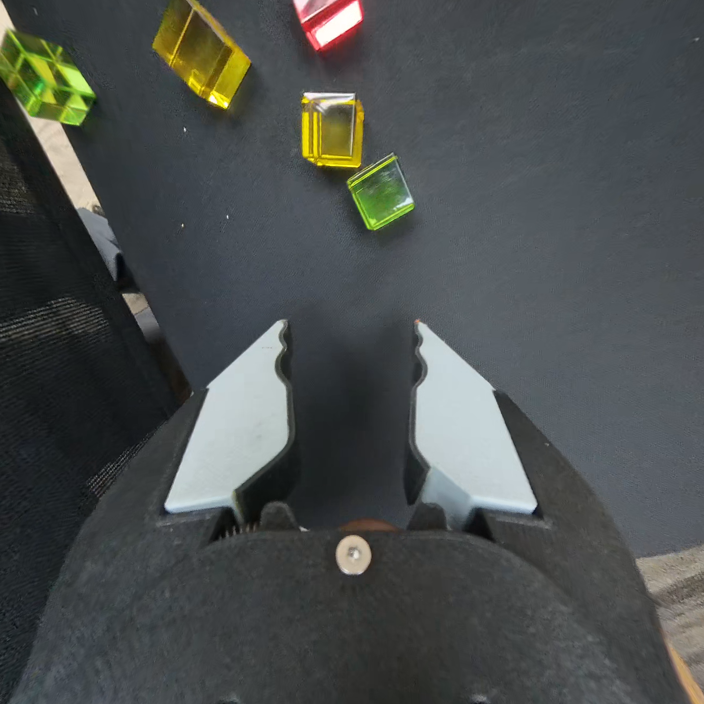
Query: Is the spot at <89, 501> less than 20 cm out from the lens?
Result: yes
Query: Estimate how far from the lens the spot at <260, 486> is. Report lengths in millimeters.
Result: 65 mm
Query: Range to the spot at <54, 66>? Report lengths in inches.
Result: 5.9 in
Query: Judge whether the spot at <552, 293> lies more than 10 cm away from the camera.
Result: yes
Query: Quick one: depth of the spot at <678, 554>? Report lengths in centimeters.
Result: 84.0 cm
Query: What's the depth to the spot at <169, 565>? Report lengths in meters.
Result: 0.052 m
